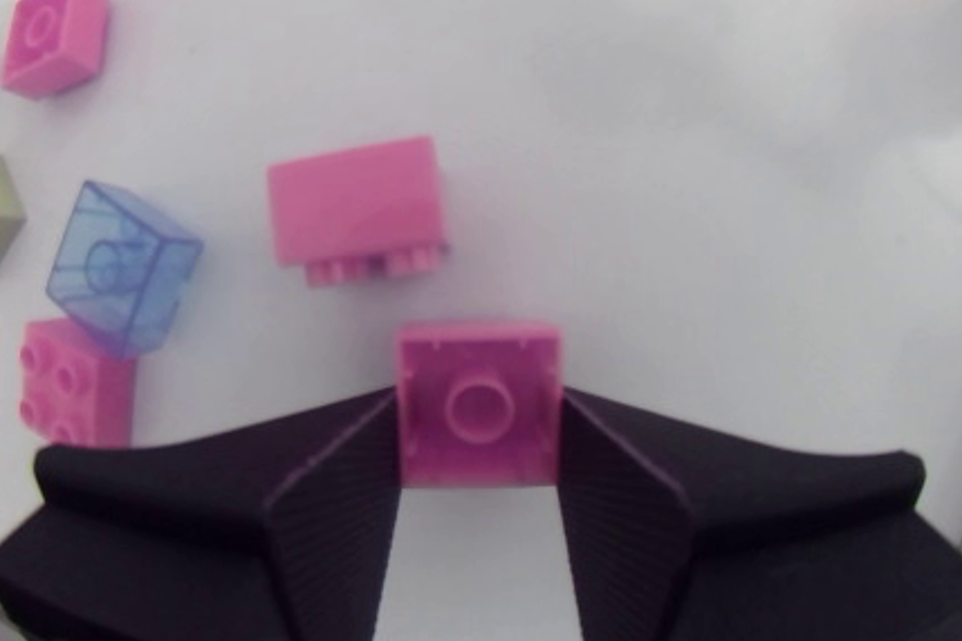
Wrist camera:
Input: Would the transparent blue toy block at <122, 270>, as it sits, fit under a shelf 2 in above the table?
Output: Yes.
